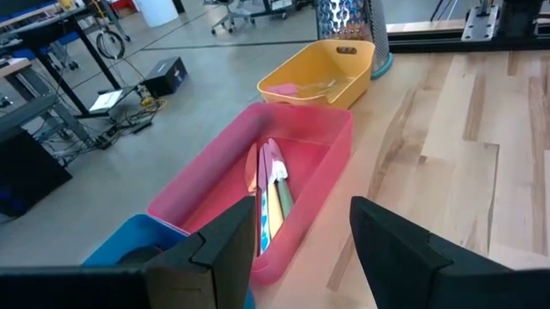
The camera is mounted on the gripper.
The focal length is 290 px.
Checking: how far is pixel <299, 295> from my camera right now (metres)? -> 0.290
Any idea how far pixel <121, 43> is from pixel <14, 127> (metres)? -> 1.496
which of pixel <121, 43> and pixel <157, 148> does the camera see from farther away -> pixel <121, 43>
Need depth of pixel <14, 127> from the camera. Answer in metres. -> 2.109
Camera-to-pixel <193, 164> range (metres)? -> 0.416
Determine whether pixel <339, 228> is located at a distance greater than 0.5 metres from the camera. Answer yes or no. -> no
Estimate the distance from the camera to pixel <437, 158>. Answer in metres. -> 0.379
